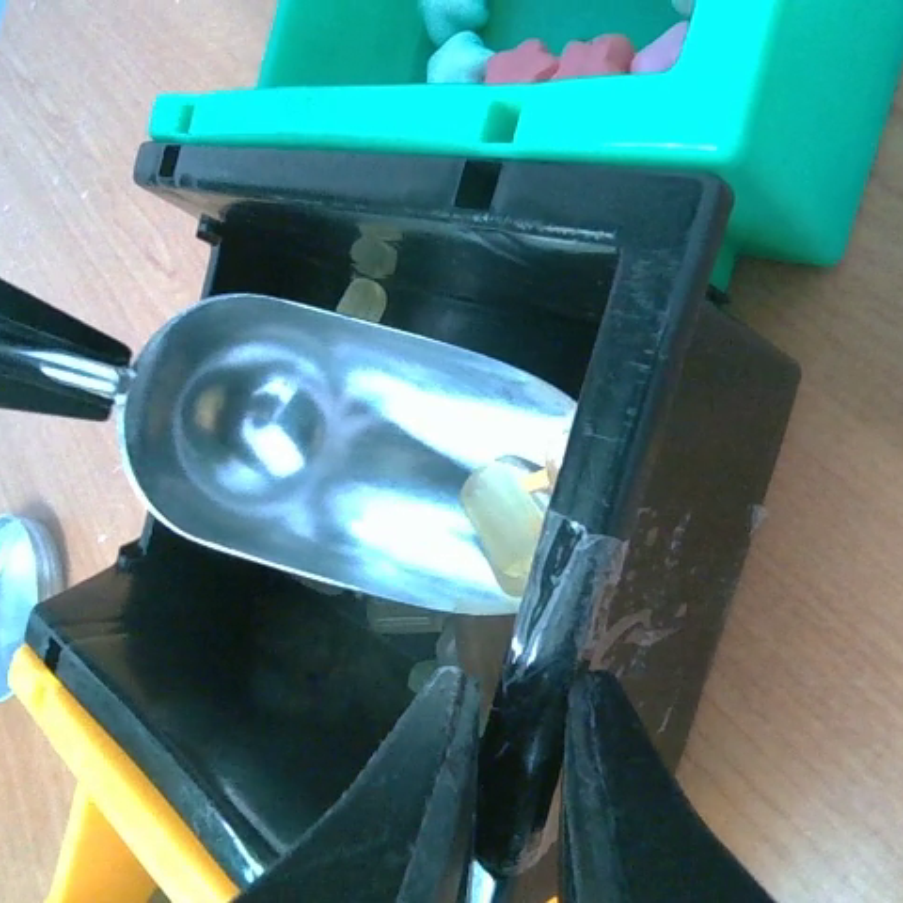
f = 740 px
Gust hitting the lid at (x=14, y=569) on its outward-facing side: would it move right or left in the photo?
right
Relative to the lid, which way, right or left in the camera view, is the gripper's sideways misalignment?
right
